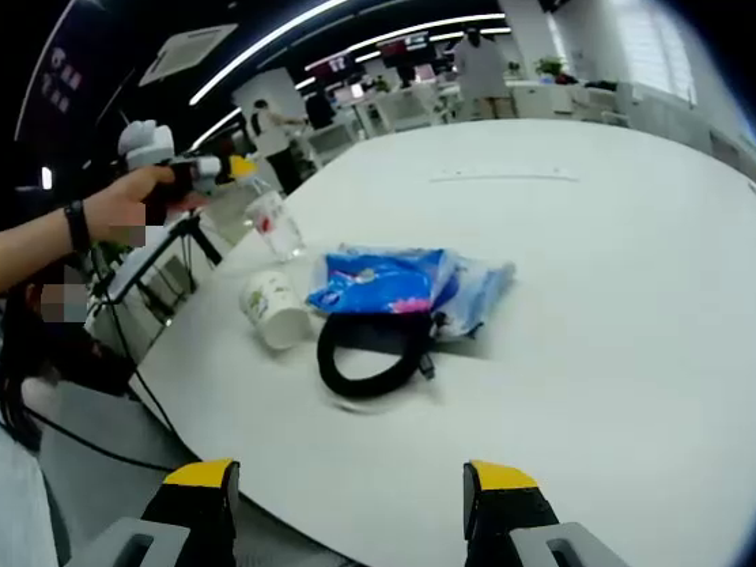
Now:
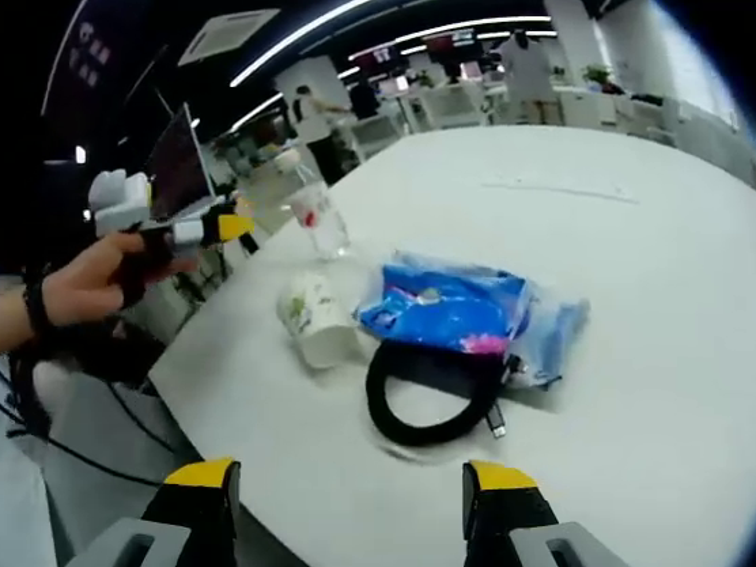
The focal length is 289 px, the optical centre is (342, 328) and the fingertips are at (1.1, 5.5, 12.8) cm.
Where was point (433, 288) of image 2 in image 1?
[369, 269]
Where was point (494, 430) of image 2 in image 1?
[425, 374]
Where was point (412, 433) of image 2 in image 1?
[357, 387]
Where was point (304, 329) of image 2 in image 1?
[263, 314]
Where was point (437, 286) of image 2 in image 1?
[373, 266]
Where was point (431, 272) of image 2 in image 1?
[367, 255]
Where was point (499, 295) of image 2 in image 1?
[425, 266]
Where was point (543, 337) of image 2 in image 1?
[471, 299]
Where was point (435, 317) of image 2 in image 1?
[371, 291]
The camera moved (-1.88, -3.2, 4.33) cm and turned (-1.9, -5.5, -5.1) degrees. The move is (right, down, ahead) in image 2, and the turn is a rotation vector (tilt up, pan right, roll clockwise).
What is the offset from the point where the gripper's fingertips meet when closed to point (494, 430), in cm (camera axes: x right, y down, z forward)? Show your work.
In image 1: (425, 374)
Lens distortion: too large to triangulate
Depth ≈ 16.1 cm
Right of the camera ≈ 9.8 cm
Down from the camera ≈ 6.6 cm
Offset = (right, down, depth) - fingertips = (9.8, 6.6, 16.1) - (1.1, 5.5, 12.8) = (8.7, 1.1, 3.3) cm
Between the fingers? no
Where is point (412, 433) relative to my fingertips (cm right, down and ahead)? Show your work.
In image 1: (357, 387)
Lens distortion: too large to triangulate
Depth ≈ 19.2 cm
Right of the camera ≈ 5.0 cm
Down from the camera ≈ 7.4 cm
Offset = (right, down, depth) - fingertips = (5.0, 7.4, 19.2) - (1.1, 5.5, 12.8) = (3.9, 1.9, 6.4) cm
Between the fingers? no
